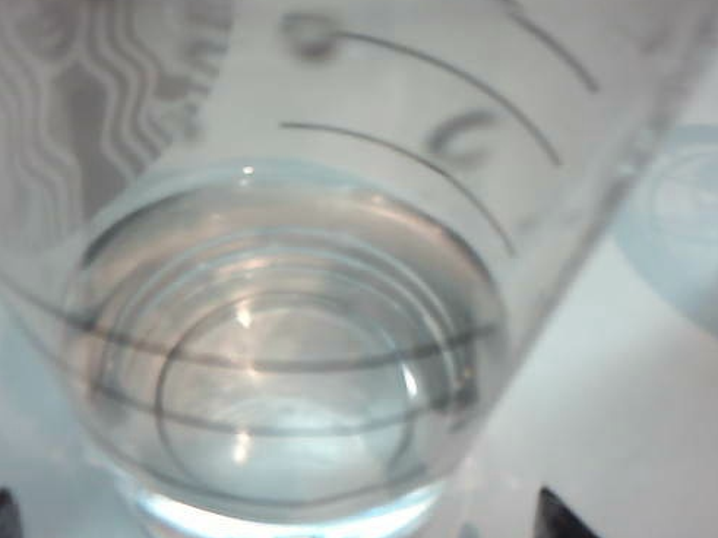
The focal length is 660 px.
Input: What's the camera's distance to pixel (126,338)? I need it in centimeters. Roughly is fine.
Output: approximately 16 centimeters
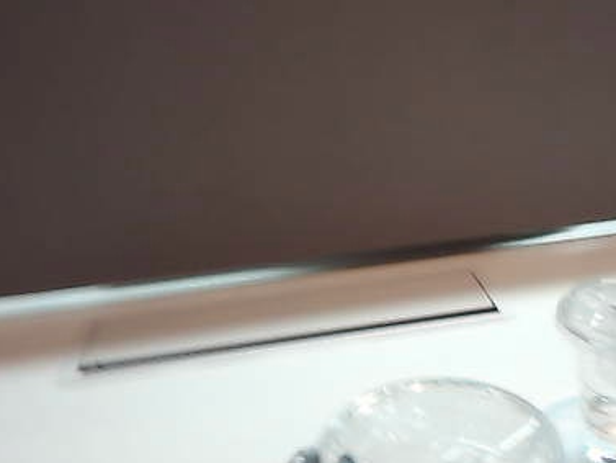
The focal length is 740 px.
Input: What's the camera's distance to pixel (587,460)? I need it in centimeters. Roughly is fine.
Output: approximately 48 centimeters
